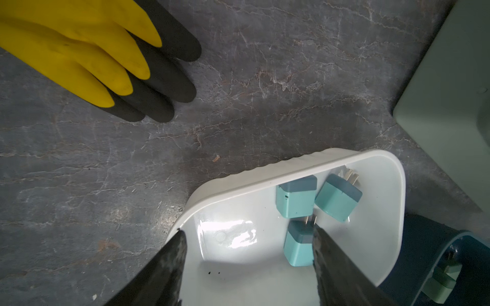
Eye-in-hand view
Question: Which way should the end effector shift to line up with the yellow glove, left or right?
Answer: left

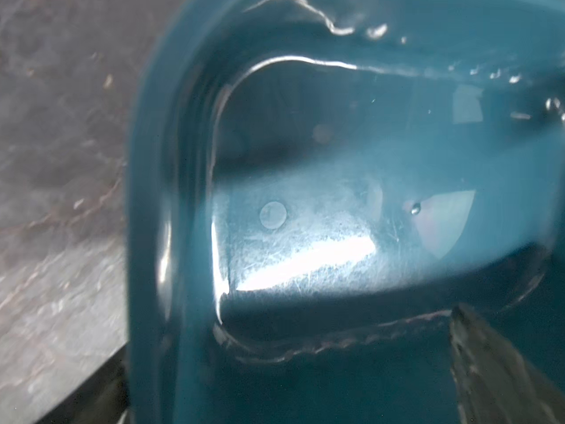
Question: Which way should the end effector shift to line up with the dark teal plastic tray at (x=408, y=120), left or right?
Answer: right

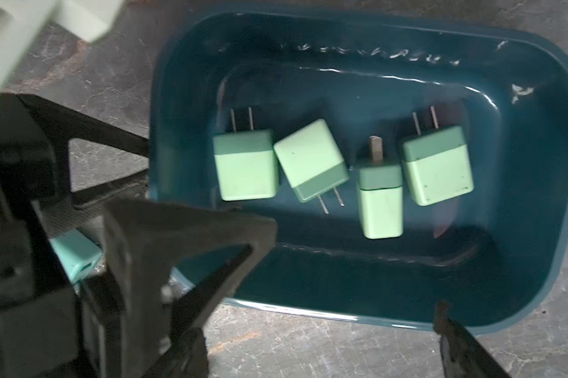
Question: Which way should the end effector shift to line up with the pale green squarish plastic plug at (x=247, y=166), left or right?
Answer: left

